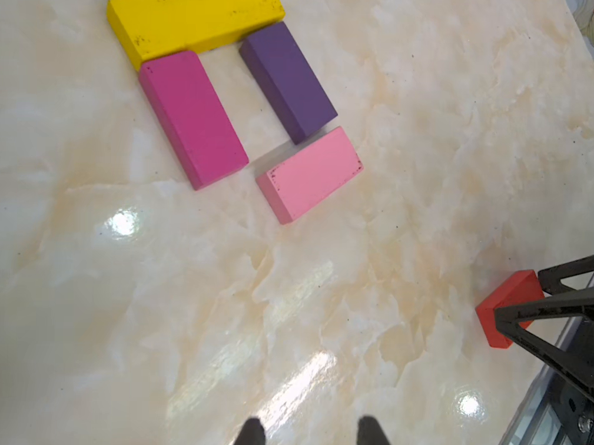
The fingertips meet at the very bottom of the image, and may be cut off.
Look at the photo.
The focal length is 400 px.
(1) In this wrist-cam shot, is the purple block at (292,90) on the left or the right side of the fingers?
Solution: left
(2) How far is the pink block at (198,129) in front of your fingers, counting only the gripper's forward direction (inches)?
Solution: approximately 5.0 in
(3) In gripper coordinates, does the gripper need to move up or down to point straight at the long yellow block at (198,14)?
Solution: up
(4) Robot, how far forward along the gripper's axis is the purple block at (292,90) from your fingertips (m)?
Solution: approximately 0.167 m
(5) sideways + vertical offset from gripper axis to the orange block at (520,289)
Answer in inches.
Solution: 6.1 in to the right; 3.5 in down
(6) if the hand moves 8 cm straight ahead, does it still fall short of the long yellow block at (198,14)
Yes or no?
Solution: yes
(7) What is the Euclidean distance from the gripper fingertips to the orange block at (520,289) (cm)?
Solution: approximately 25.1 cm
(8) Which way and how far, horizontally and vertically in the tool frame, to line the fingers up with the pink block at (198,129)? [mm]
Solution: 55 mm to the left; 37 mm up
